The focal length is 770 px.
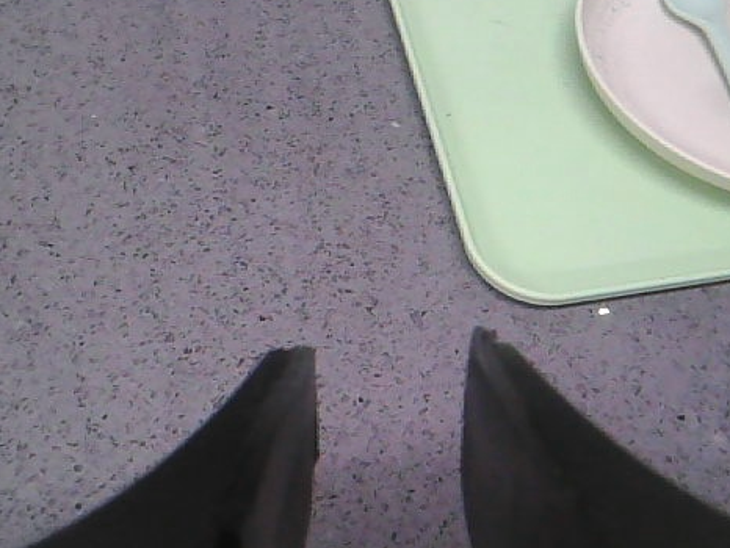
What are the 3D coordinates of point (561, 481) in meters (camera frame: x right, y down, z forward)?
(0.020, 0.021, 0.078)

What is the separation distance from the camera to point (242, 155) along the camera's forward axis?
1.199 ft

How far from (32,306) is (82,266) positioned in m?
0.025

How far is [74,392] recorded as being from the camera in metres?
0.303

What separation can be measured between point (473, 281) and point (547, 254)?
1.44 inches

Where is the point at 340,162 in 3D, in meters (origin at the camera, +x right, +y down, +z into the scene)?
(-0.012, -0.054, 0.367)

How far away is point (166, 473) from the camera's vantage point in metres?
0.082

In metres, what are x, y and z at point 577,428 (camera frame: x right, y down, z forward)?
(0.024, 0.018, 0.090)

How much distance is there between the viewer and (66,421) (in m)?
0.297

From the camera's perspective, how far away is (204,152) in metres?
0.366

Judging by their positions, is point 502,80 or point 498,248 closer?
point 498,248

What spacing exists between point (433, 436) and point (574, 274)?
0.097m

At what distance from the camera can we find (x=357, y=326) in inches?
12.67

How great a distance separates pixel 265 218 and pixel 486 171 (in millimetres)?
108

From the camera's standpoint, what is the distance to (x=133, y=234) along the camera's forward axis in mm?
340

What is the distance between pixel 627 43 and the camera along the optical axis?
0.411 meters

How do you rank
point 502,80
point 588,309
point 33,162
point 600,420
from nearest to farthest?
point 600,420 → point 588,309 → point 33,162 → point 502,80

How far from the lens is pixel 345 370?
31.2 centimetres

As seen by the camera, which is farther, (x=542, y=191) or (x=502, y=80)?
(x=502, y=80)

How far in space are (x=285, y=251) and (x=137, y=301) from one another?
0.065 m

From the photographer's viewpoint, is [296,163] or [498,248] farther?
[296,163]

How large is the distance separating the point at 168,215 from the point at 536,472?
28.7cm

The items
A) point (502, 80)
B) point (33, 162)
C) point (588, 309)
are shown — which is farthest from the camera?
point (502, 80)
